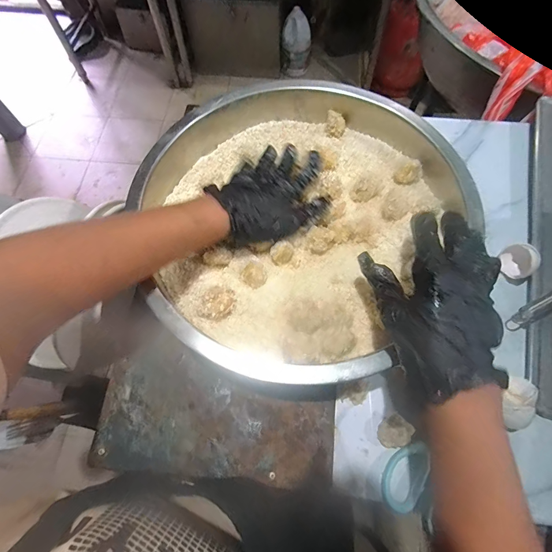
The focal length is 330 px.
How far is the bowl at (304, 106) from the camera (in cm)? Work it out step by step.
Opposite edges: (128, 209), (483, 209)
True size ~ 42.7 cm
Apparent size = 483 - 128 = 355 px
Distance from the camera = focal length * true size / apparent size = 330 * 42.7 / 355 = 39.7 cm
